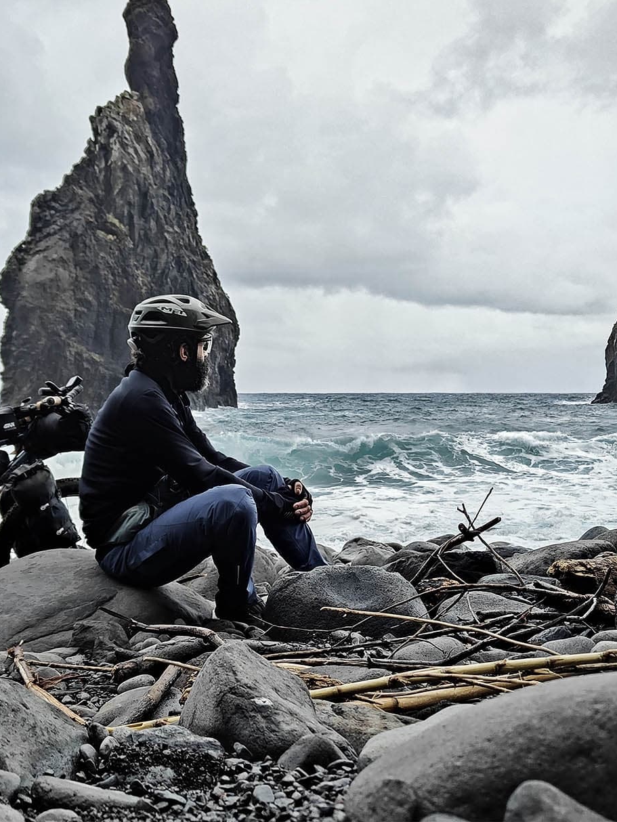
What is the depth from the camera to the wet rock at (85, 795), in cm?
181.2
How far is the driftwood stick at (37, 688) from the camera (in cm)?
287.3
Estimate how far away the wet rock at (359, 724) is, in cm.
231.8
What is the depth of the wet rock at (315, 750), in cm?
204.9
